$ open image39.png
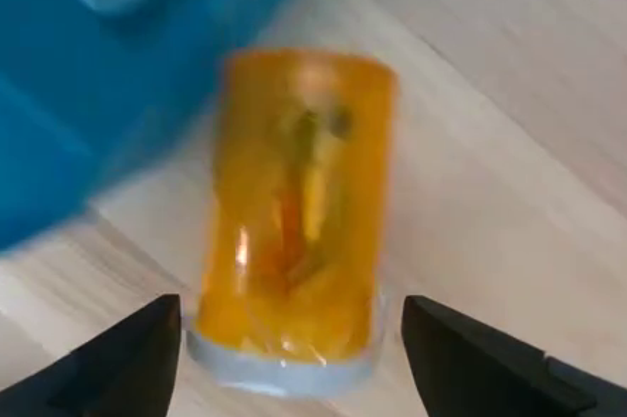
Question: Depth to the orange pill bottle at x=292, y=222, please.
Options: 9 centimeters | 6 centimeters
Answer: 9 centimeters

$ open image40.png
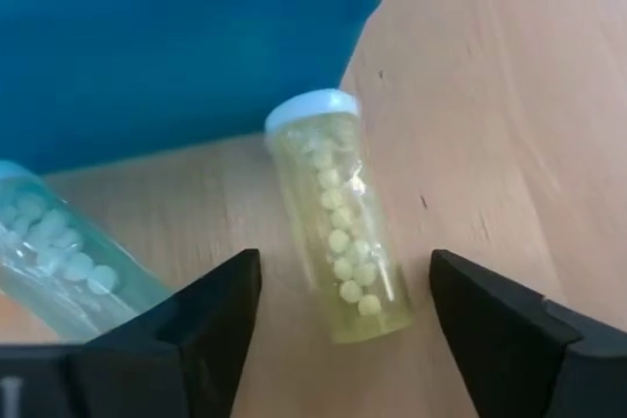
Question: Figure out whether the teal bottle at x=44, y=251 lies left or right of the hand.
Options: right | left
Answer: left

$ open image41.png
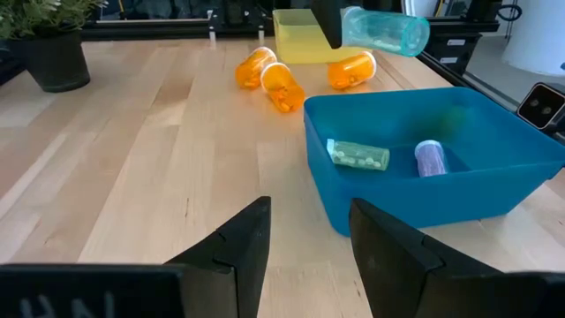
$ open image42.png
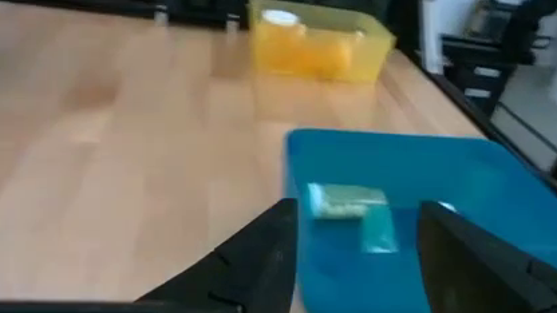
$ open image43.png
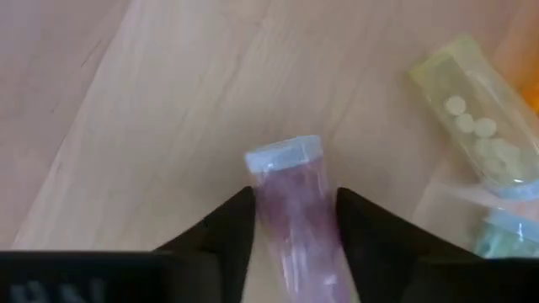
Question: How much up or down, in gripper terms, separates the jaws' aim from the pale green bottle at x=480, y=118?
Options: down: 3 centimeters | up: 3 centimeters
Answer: up: 3 centimeters

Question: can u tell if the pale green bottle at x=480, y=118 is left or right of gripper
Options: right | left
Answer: right

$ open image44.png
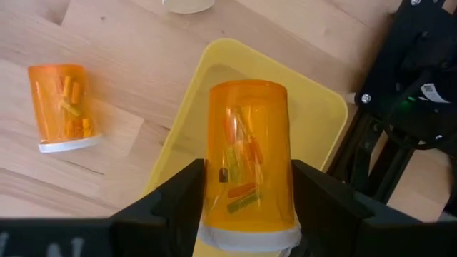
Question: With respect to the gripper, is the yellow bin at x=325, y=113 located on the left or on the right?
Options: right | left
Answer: right

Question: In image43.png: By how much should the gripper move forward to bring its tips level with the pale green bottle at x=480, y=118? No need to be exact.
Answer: 1 centimeter

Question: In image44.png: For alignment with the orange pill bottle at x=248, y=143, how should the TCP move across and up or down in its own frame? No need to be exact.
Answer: Left: 0 centimeters, then up: 2 centimeters

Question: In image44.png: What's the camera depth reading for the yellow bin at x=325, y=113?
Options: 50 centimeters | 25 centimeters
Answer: 25 centimeters

